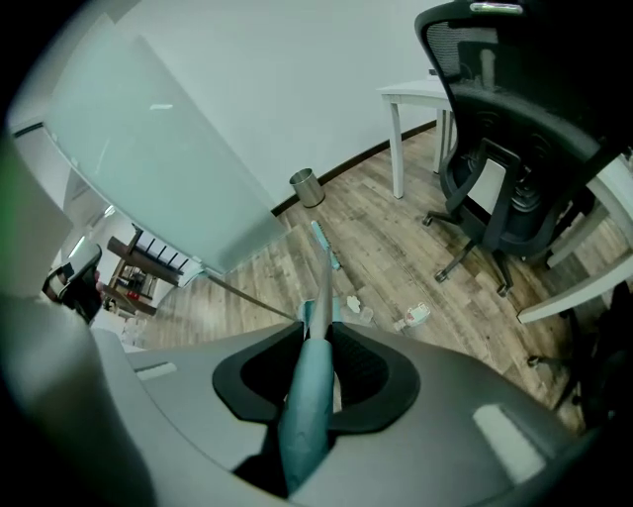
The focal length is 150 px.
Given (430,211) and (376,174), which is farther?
(376,174)

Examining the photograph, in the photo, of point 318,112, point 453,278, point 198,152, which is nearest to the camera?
point 453,278

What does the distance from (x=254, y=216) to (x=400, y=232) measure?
111.8 cm

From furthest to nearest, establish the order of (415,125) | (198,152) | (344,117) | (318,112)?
(415,125) > (344,117) > (318,112) > (198,152)

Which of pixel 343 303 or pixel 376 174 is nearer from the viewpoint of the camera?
pixel 343 303

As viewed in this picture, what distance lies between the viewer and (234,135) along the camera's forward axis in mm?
904

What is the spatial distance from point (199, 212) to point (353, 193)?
4.315 ft

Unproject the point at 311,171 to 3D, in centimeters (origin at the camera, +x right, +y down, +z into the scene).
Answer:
(-7.7, -70.6, 124.7)

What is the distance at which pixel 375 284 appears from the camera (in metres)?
0.816

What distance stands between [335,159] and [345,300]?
1343 mm

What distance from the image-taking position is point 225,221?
110.3 centimetres

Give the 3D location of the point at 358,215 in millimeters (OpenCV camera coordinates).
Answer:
(303, -272, 1123)

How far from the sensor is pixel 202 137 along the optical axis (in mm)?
710

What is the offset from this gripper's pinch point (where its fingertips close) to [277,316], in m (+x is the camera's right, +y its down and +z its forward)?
(-0.283, 0.402, 0.847)

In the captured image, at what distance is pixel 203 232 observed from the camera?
42.48 inches

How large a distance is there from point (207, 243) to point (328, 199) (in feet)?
3.902

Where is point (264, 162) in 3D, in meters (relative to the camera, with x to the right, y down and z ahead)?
(-0.484, -0.768, 1.156)

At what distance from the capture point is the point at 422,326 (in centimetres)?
60.8

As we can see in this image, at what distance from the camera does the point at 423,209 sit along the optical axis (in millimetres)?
919

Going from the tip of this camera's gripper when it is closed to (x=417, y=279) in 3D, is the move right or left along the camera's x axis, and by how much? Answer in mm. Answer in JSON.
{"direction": "right", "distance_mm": 551}

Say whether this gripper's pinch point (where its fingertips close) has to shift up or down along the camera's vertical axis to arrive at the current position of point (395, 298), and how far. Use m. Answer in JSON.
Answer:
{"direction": "down", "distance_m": 0.208}

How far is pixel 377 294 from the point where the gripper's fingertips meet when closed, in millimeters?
778

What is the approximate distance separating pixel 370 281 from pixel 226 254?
1290 millimetres

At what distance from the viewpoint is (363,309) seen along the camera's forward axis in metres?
0.773

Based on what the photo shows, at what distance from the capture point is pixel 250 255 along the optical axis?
4.610 feet

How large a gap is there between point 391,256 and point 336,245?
1.257ft
